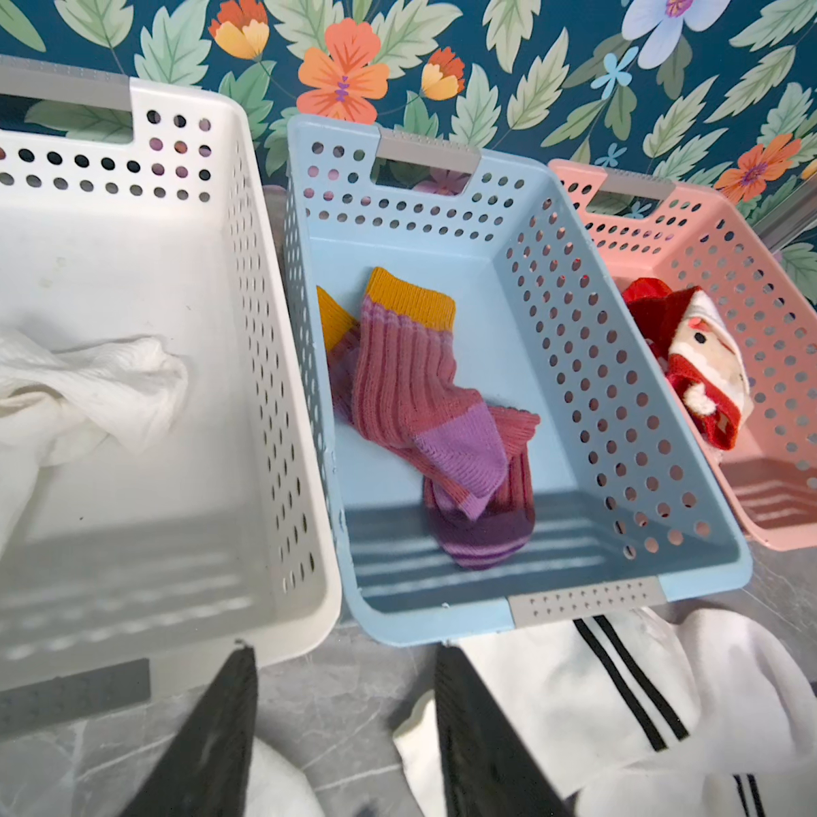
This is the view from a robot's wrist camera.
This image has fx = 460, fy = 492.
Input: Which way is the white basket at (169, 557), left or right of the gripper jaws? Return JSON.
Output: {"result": "left"}
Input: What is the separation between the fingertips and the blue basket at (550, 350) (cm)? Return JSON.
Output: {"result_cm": 30.6}
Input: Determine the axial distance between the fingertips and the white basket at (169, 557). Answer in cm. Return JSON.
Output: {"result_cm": 11.0}
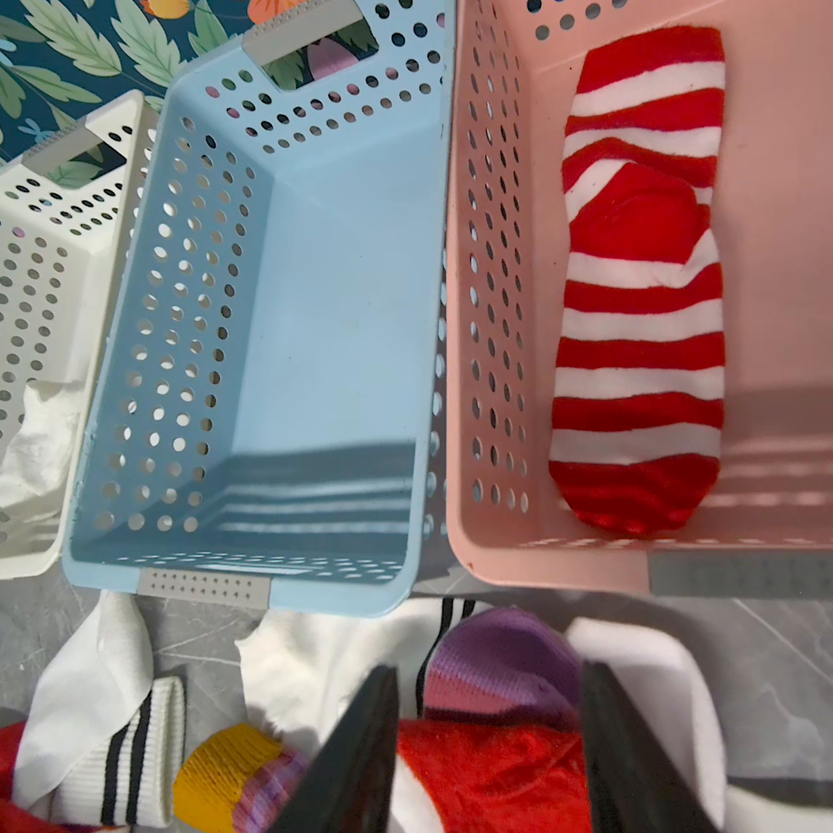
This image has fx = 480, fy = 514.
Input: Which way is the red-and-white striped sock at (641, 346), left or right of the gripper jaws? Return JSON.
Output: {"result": "right"}
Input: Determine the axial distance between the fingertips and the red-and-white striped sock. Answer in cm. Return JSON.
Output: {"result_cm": 15.1}
